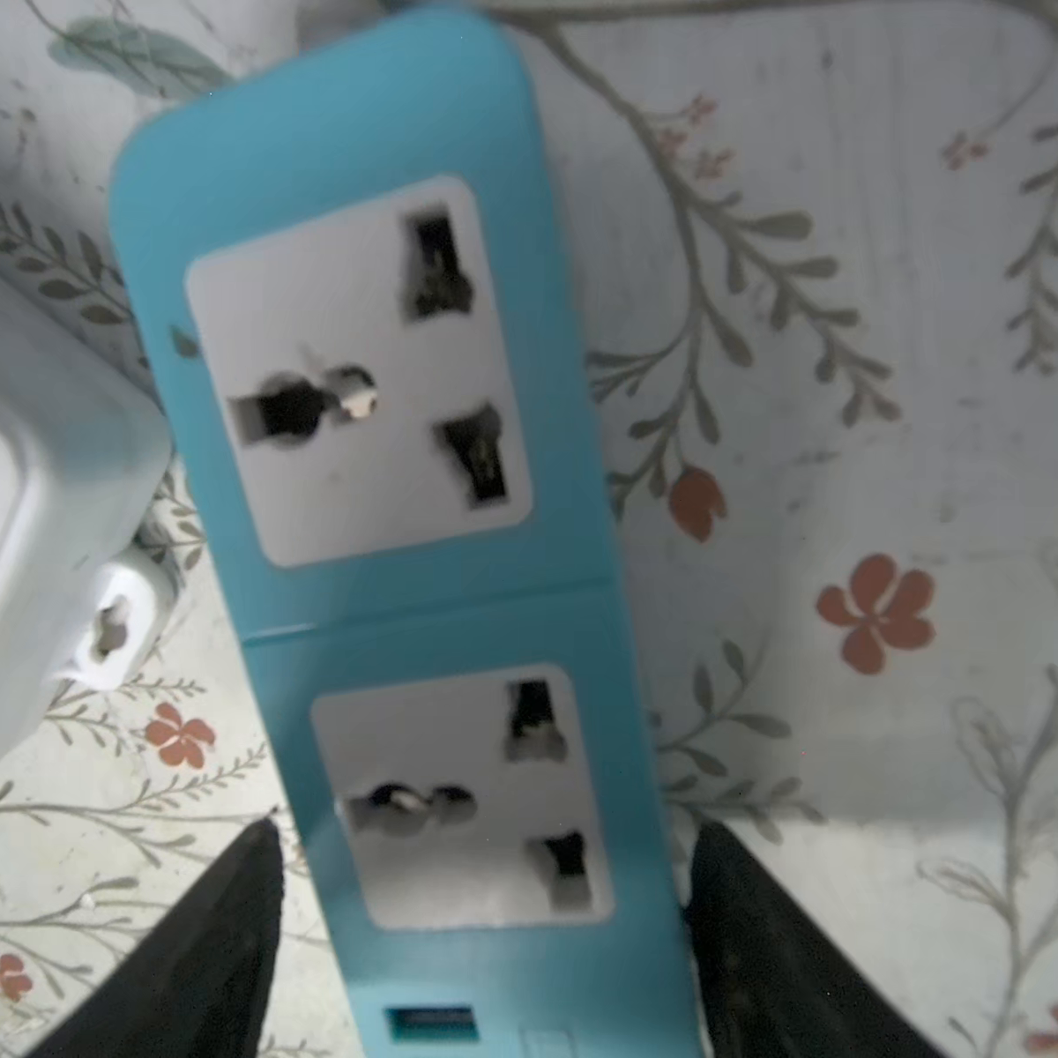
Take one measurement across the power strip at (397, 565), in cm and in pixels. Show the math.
Actual span ≈ 4.7 cm
Edges: (225, 600), (610, 522)
Span in pixels = √((610 - 225)² + (600 - 522)²) = 393 px
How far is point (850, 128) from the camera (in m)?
0.077
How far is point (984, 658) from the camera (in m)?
0.089
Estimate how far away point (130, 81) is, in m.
0.092
